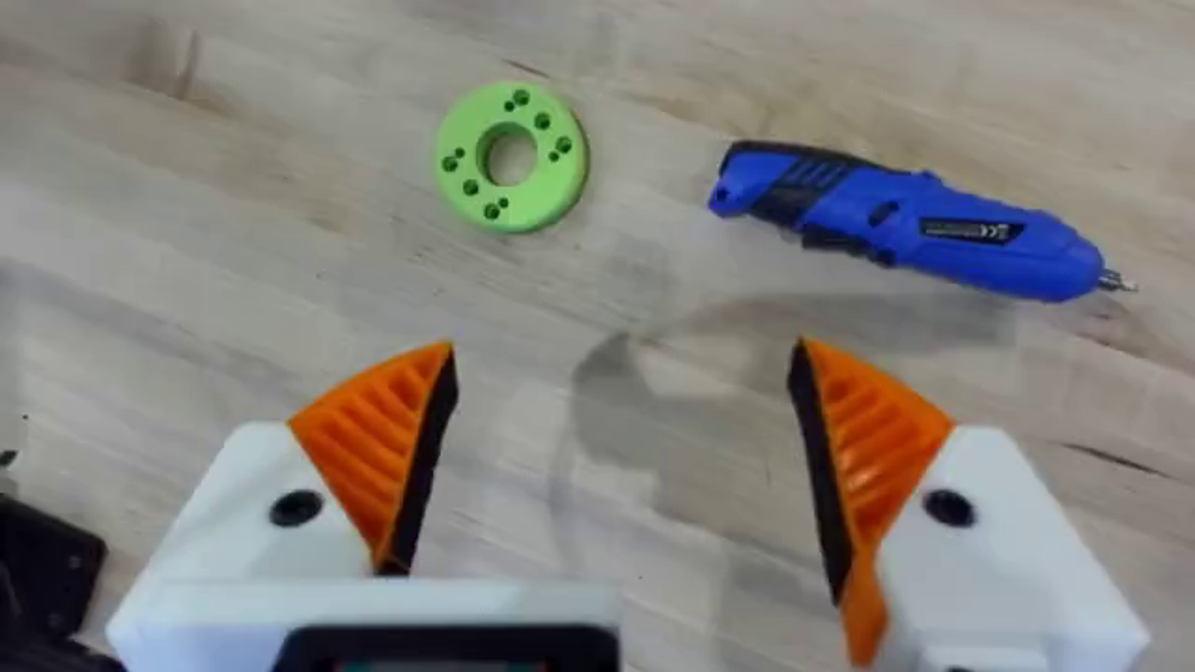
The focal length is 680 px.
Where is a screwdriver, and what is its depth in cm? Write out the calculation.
Pixel: (904, 221)
Endpoints: (720, 174), (1105, 267)
Span in pixels = √((1105 - 720)² + (267 - 174)²) = 396 px
Real span ≈ 19.1 cm
Depth = focal length × real span / span in pixels = 680 × 19.1 / 396 = 32.8 cm
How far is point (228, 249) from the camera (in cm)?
44.0
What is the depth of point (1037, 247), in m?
0.332
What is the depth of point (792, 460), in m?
0.401
